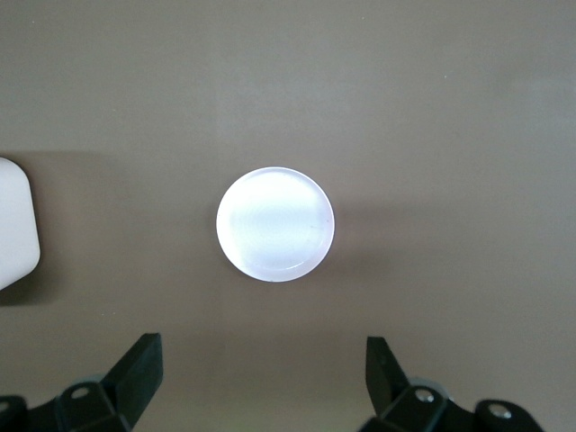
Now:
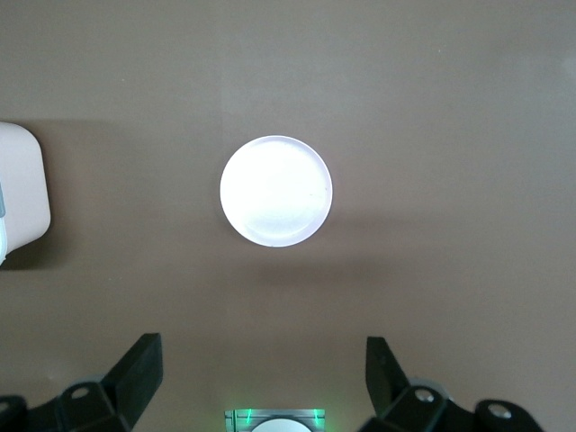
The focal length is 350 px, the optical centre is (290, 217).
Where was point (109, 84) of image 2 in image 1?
[99, 114]
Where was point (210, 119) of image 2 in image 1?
[205, 149]
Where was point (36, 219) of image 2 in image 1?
[25, 254]
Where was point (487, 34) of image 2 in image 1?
[495, 59]
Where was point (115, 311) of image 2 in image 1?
[109, 348]
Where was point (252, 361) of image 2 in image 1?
[252, 398]
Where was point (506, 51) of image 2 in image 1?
[515, 76]
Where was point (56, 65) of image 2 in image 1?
[44, 95]
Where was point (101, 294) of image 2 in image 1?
[93, 330]
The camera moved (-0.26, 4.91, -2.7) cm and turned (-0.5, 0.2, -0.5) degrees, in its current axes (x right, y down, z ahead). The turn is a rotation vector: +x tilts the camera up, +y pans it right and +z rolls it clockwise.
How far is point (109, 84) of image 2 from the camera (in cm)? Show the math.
Match in image 1: (99, 114)
Lens distortion: small
With the camera's turn undone = (99, 114) rotated by (0.5, -0.2, 0.5) degrees = (98, 109)
Disparity in y = 109 - 84 = 25 px
Pixels from centre = 109 - 217 = -108 px
Depth = (focal length × move down - pixels from centre × move ahead) / disparity = (350 × 4.91 - (-108) × (-2.7)) / 25 = (1718.5 - 291.6) / 25 = 1426.9 / 25 = 57.1 cm
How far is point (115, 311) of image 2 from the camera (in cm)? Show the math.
Match in image 1: (109, 348)
Lens distortion: small
With the camera's turn undone = (109, 348) rotated by (0.5, -0.2, 0.5) degrees = (107, 343)
Disparity in y = 343 - 311 = 32 px
Pixels from centre = 343 - 217 = 126 px
Depth = (focal length × move down - pixels from centre × move ahead) / disparity = (350 × 4.91 - 126 × (-2.7)) / 32 = (1718.5 - (-340.2)) / 32 = 2058.7 / 32 = 64.3 cm
